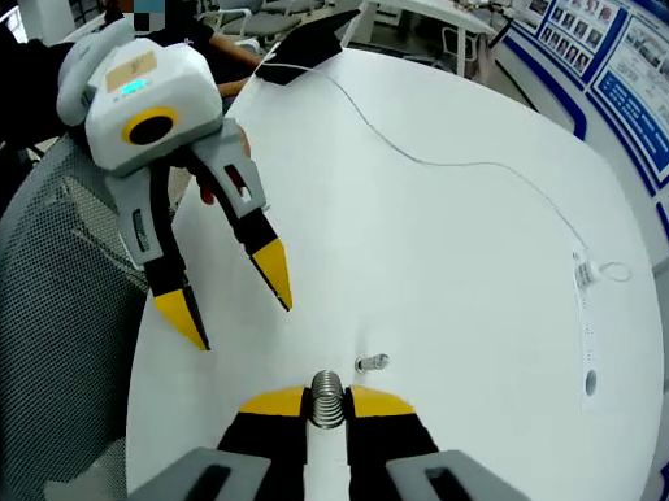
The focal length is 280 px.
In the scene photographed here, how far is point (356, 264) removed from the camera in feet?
0.903

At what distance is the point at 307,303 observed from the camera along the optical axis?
9.89 inches

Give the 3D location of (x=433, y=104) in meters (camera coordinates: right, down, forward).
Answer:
(0.186, -0.275, 0.440)

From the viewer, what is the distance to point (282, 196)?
0.301m

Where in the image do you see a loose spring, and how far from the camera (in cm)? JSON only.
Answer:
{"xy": [326, 397], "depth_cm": 10.7}

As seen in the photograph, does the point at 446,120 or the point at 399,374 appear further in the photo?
the point at 446,120

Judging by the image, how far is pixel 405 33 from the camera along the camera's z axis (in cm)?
242.9

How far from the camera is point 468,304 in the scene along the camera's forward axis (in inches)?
10.64

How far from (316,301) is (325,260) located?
0.044 metres

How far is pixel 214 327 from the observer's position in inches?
9.01

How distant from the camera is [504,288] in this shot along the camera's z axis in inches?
11.21

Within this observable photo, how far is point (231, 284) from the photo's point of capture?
0.249 m

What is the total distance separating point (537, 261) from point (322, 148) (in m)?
0.338

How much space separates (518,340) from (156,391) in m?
0.391

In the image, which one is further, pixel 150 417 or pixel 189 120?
pixel 150 417

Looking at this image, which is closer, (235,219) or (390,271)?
(235,219)

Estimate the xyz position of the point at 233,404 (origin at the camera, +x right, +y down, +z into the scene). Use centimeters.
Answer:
(-8.8, 13.4, 20.1)

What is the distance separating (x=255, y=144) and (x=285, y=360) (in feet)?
0.882
